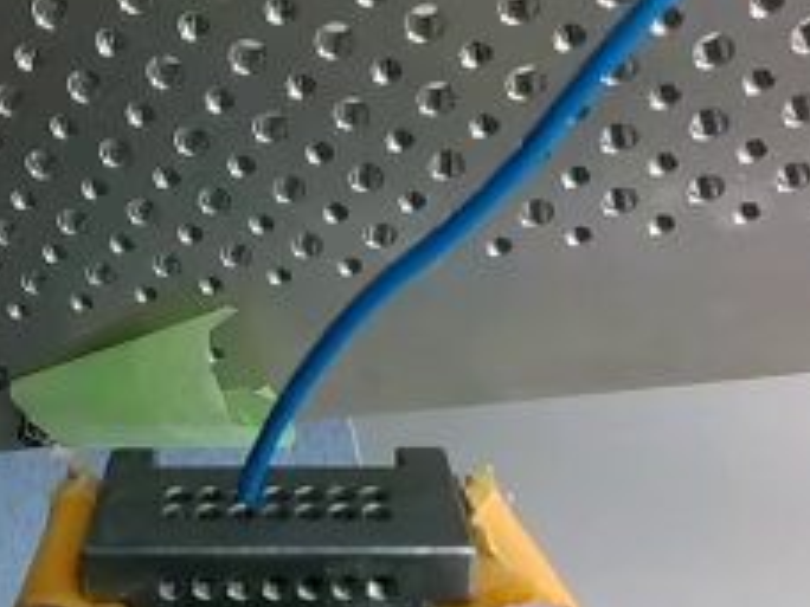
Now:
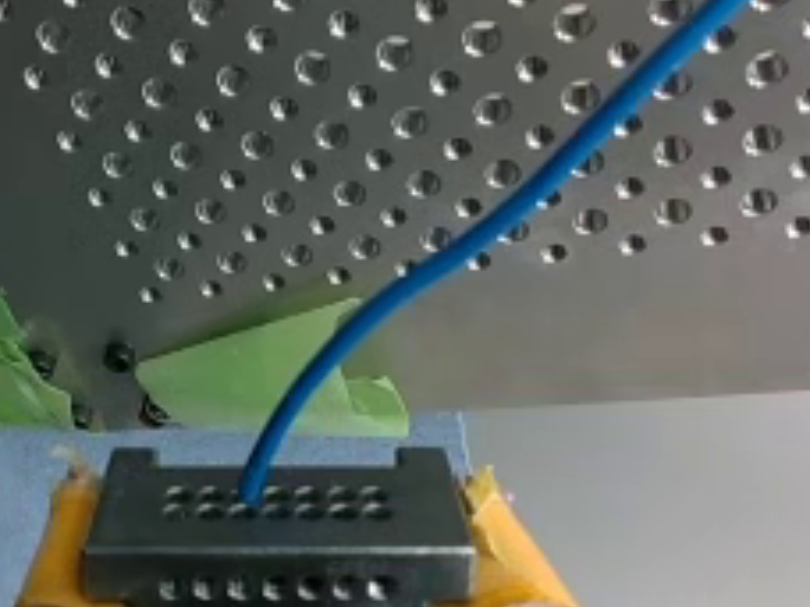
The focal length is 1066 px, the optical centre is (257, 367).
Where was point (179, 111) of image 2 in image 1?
[31, 119]
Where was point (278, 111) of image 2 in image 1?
[135, 118]
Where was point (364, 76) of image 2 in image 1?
[219, 80]
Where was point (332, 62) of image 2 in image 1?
[185, 66]
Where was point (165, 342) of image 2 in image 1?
[38, 359]
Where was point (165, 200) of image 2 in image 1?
[24, 212]
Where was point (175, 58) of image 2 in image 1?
[23, 64]
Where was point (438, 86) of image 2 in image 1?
[295, 90]
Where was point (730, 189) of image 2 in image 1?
[592, 189]
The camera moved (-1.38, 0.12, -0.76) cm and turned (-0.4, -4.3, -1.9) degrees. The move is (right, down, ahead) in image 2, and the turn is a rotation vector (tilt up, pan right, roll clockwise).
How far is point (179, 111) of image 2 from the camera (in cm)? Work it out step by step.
Match in image 1: (31, 119)
Lens distortion: small
Corrected for the turn = (31, 119) rotated by (0.4, 4.3, 1.9) degrees = (121, 108)
Parallax in x = 121 − 179 = -58 px
Pixels from centre = 121 − 257 = -136 px
Depth = (focal length × move right − pixels from centre × move ahead) / parallax = (1066 × (-1.38) − (-136) × (-0.76)) / (-58) = (-1471.08 − 103.36) / (-58) = -1574.44 / (-58) = 27.1 cm
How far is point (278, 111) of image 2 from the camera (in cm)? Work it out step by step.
Match in image 1: (135, 118)
Lens distortion: small
Corrected for the turn = (135, 118) rotated by (0.4, 4.3, 1.9) degrees = (224, 109)
Parallax in x = 224 − 278 = -54 px
Pixels from centre = 224 − 257 = -33 px
Depth = (focal length × move right − pixels from centre × move ahead) / parallax = (1066 × (-1.38) − (-33) × (-0.76)) / (-54) = (-1471.08 − 25.08) / (-54) = -1496.16 / (-54) = 27.7 cm
